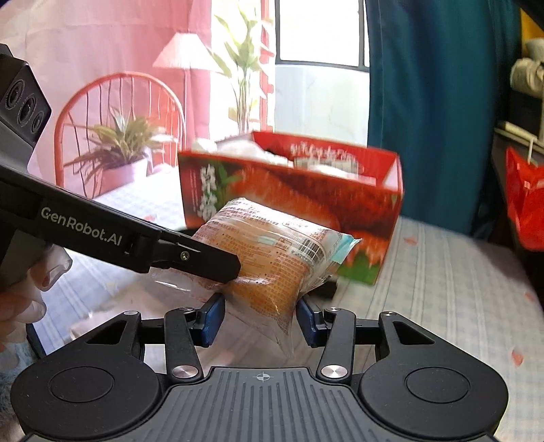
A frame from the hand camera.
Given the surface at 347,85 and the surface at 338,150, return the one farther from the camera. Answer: the surface at 347,85
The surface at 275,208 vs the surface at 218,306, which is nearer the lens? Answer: the surface at 218,306
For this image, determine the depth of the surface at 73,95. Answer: 38.9 cm
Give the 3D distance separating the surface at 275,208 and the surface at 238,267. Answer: 18.3 cm
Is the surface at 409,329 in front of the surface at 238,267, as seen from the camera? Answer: yes
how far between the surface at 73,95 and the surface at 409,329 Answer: 67.4 cm
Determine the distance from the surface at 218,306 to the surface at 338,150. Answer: 41.8 cm
